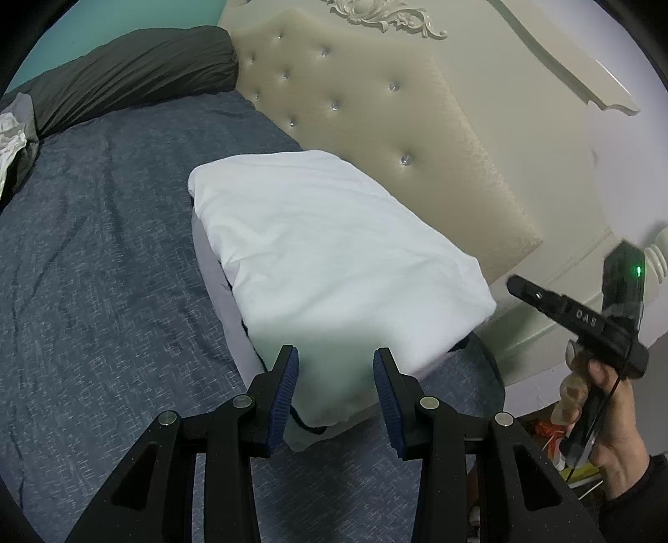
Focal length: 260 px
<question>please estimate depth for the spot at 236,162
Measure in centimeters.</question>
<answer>30.2 cm.</answer>
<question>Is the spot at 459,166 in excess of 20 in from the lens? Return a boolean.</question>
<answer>False</answer>
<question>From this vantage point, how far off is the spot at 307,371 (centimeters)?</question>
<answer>15.1 cm.</answer>
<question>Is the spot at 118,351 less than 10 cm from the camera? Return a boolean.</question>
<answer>False</answer>
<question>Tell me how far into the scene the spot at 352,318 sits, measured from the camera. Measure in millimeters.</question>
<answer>178 mm.</answer>
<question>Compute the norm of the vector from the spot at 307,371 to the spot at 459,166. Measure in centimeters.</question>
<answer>34.6 cm.</answer>
